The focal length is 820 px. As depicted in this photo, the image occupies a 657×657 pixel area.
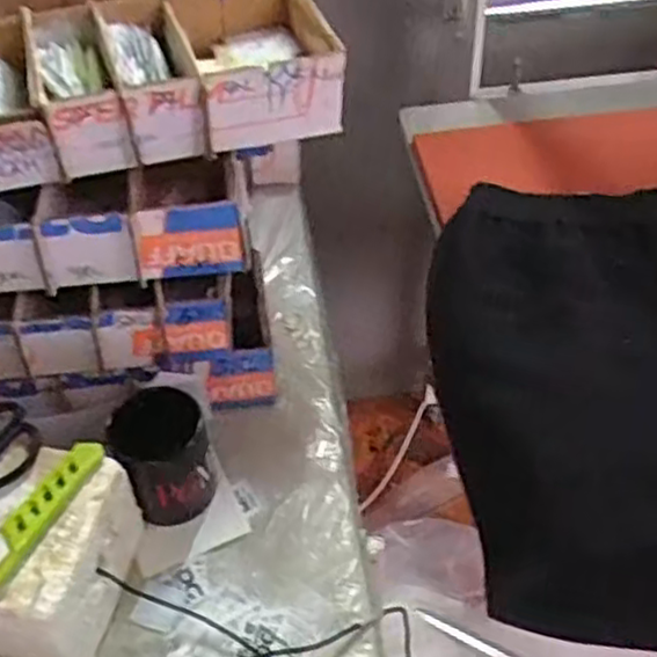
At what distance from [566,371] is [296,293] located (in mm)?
351

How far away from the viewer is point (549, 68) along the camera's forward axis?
1150 mm

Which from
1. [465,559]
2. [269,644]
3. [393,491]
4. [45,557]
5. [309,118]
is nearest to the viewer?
[45,557]

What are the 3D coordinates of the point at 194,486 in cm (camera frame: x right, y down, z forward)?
(-11.9, 14.0, 71.8)

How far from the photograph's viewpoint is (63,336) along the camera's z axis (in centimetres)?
70.6

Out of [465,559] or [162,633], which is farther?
[465,559]

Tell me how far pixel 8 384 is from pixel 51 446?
13.1 centimetres

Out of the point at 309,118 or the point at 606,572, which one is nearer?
the point at 606,572

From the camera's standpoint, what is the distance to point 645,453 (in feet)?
2.04

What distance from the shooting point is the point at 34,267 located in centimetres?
68.3

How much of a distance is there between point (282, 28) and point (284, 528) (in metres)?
0.49

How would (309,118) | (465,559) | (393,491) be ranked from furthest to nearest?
(393,491) → (465,559) → (309,118)

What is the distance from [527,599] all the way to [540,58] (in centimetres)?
79.2

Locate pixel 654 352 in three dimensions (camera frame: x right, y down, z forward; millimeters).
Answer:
(272, 20, 689)

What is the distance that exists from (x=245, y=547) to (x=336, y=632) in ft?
0.36

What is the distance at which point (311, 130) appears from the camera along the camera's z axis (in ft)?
2.37

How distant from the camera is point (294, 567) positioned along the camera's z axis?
0.69 m

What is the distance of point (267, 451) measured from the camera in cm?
77.5

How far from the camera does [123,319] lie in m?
0.71

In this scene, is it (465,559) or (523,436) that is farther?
(465,559)

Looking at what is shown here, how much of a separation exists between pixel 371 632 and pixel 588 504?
0.641 feet

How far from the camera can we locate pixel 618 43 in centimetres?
112.1

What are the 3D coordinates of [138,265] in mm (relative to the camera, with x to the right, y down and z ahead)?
(-163, -54, 697)
